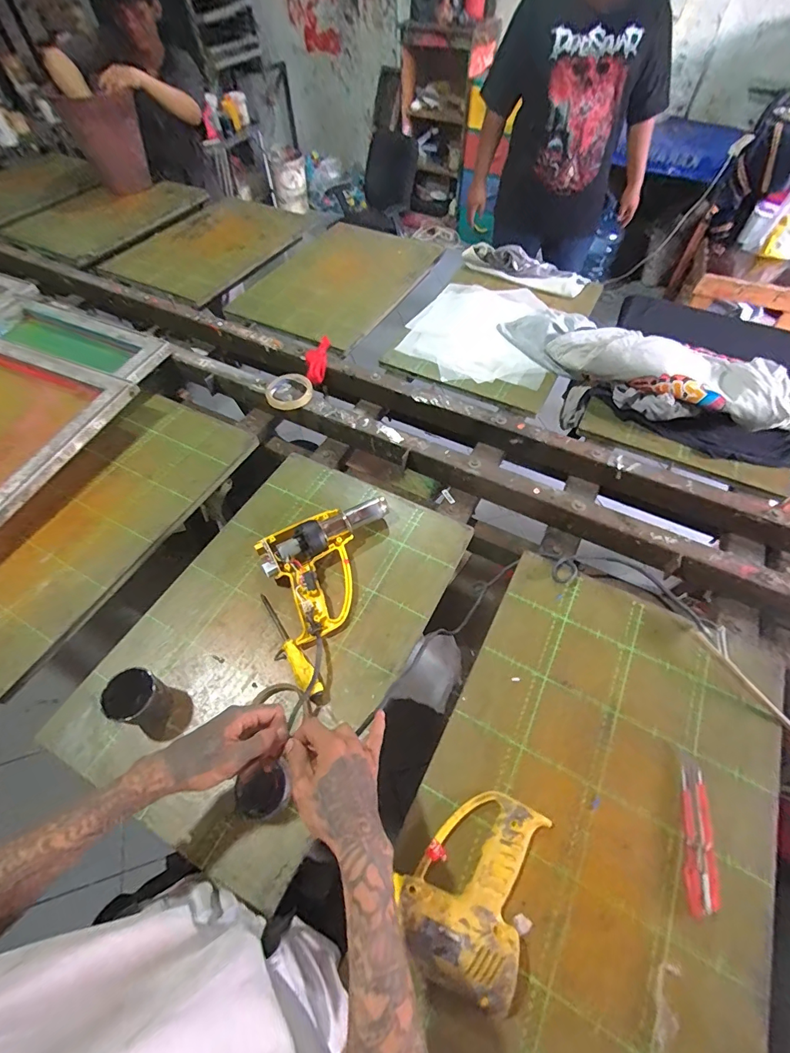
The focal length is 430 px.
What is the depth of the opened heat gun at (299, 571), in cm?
70.2
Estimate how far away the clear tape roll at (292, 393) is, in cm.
90.0
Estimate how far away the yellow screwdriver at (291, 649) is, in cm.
64.0
